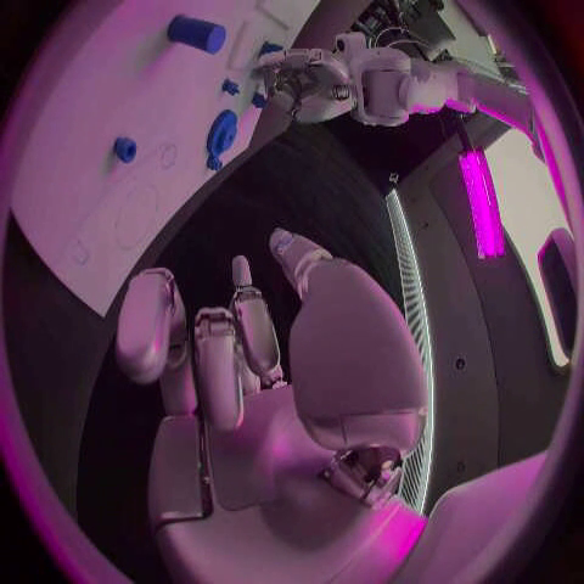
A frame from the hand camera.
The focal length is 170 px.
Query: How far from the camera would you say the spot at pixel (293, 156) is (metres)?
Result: 1.140
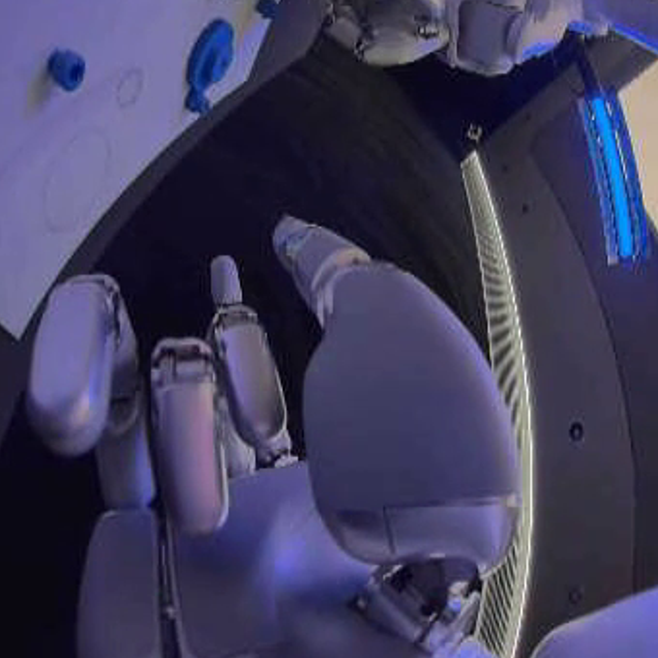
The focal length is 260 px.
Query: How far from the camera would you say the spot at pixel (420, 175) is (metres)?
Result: 1.505
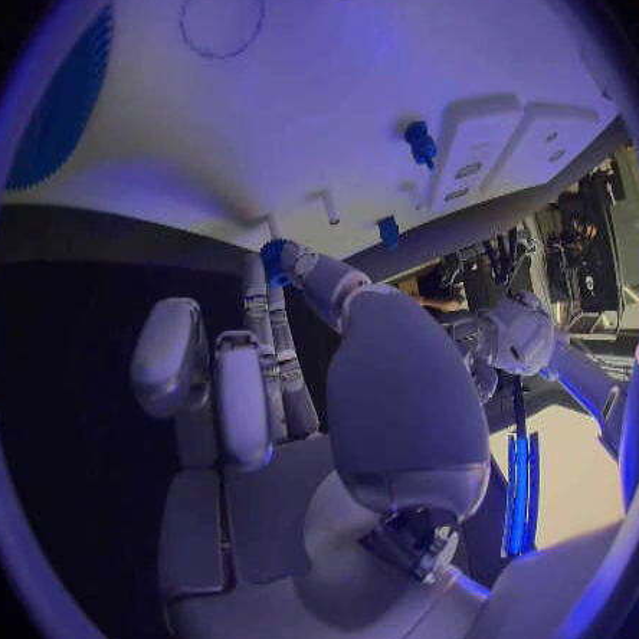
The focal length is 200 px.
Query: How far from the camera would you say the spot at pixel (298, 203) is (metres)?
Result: 0.125
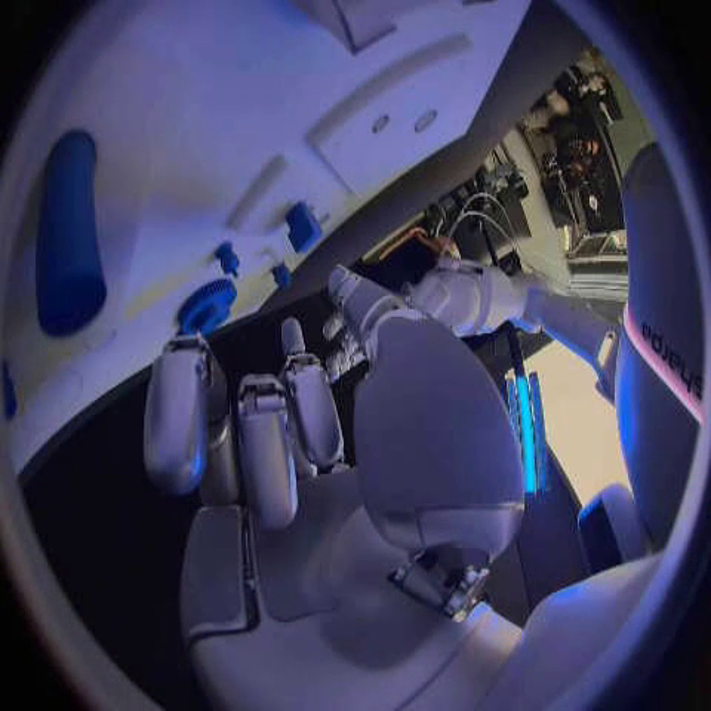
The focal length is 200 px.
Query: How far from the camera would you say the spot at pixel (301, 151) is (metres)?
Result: 0.094
